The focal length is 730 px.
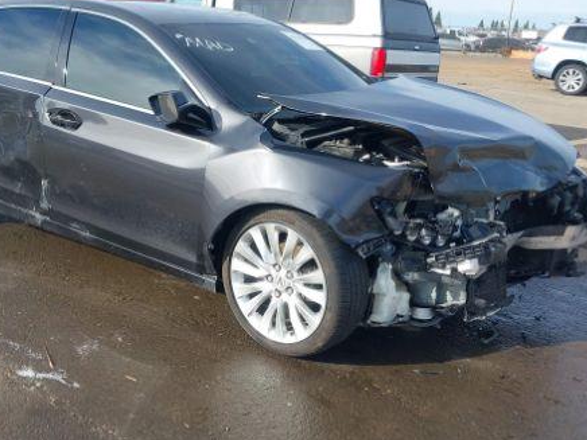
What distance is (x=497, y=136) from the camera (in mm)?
3816

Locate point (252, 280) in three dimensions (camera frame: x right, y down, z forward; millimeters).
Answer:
(-212, 311, 3765)

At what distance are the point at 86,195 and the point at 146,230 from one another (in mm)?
481

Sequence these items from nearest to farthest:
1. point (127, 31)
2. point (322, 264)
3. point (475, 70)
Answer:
point (322, 264), point (127, 31), point (475, 70)

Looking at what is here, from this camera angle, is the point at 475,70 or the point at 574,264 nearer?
the point at 574,264

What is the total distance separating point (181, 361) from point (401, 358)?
3.72 ft

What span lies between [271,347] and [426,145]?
126 cm

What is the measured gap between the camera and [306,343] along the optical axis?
3589mm

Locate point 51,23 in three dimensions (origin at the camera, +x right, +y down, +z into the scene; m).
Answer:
(-1.53, -1.25, 4.55)

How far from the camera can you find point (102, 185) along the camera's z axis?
4119mm

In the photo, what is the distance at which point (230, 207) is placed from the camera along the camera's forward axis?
367 centimetres

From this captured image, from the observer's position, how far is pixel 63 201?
171 inches

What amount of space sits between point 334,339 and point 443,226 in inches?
29.5

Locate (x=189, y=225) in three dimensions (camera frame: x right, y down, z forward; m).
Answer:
(-0.55, 0.03, 3.84)

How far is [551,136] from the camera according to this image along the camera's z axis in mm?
4358

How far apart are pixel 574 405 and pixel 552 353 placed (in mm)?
557

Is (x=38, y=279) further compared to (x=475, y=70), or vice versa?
(x=475, y=70)

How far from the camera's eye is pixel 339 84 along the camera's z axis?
4.69 m

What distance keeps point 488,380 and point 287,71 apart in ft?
6.91

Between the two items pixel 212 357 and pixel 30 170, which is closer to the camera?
pixel 212 357

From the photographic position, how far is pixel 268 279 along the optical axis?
12.1 ft

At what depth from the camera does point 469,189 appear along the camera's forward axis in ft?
11.4

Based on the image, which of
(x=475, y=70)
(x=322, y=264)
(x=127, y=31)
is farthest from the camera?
(x=475, y=70)
